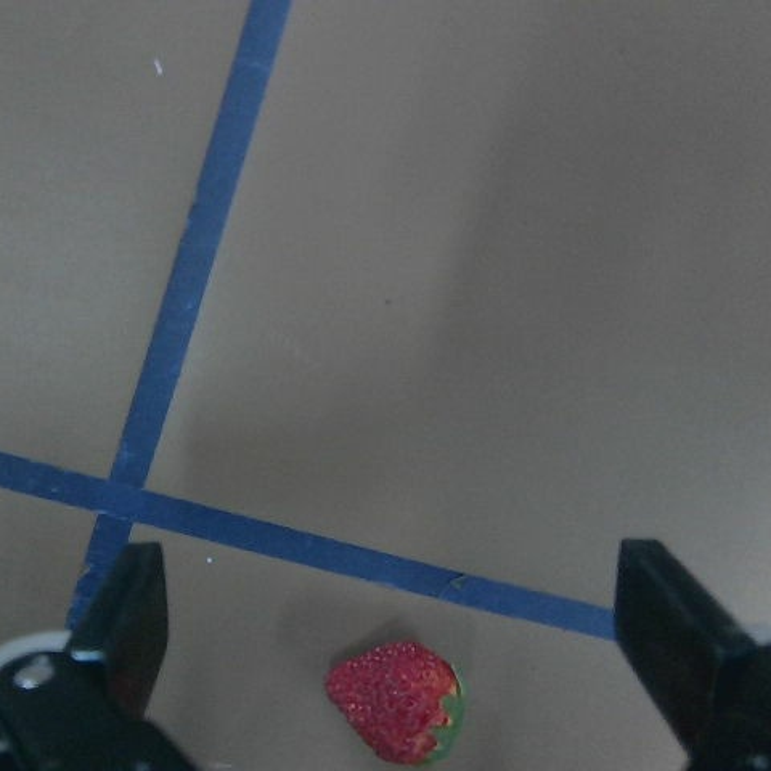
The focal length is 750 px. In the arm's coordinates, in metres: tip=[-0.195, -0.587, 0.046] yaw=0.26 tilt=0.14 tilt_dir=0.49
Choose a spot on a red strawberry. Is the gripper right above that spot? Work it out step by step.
Red strawberry: pixel (397, 691)
Spot straight below the gripper: (352, 486)
Error right in the picture ≈ 0.009 m
Error up in the picture ≈ -0.052 m
Picture right, in the arm's axes = (cos(yaw), sin(yaw)) = (cos(0.26), sin(0.26)) = (0.966, 0.257)
Picture up, in the arm's axes = (-sin(yaw), cos(yaw)) = (-0.257, 0.966)
Move = error right · picture right + error up · picture up = 0.009 · (0.966, 0.257) + (-0.052) · (-0.257, 0.966) = (0.022, -0.048) m
Goal = tip + move = (-0.195, -0.587) + (0.022, -0.048) = (-0.173, -0.635) m
Distance to move = √(0.022² + (-0.048)²) = 0.053 m
Lined up (within 0.02 m)? 0.053 ≥ 0.02, so no
